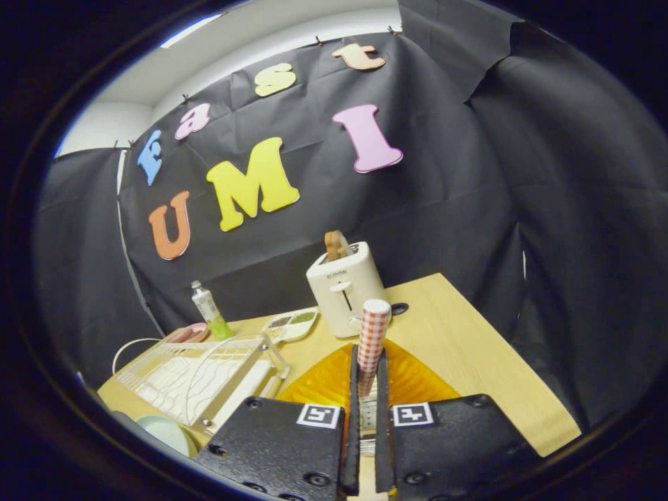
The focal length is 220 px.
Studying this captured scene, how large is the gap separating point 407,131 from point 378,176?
0.230m

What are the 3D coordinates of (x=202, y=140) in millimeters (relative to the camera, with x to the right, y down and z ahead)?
(-642, -574, 777)

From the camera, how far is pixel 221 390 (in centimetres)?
19.8

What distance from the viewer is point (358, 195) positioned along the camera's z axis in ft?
2.338

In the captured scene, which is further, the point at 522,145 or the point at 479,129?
the point at 479,129

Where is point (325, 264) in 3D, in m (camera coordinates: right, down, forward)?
(-0.015, 0.029, 0.405)

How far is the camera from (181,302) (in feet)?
2.849

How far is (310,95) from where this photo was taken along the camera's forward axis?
69.8cm

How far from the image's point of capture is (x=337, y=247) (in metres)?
0.472

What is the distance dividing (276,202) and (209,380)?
2.157ft

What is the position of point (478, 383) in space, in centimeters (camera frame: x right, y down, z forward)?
(15.5, 17.5, 16.9)

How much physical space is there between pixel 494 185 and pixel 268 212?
0.810 meters

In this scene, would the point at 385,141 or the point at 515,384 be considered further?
the point at 385,141

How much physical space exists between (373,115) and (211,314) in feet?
3.006

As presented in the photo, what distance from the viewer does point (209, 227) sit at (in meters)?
0.807

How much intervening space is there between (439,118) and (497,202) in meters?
0.415

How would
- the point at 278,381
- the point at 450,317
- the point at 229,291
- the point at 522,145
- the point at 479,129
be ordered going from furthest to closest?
the point at 229,291 → the point at 479,129 → the point at 522,145 → the point at 450,317 → the point at 278,381

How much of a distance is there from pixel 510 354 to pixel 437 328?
0.500 feet

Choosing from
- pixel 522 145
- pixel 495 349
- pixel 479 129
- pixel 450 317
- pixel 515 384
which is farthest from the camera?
pixel 479 129

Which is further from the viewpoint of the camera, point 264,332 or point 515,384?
point 264,332

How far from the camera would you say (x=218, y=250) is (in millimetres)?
809

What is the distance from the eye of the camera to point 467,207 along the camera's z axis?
0.648 m

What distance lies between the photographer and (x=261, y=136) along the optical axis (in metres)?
0.744
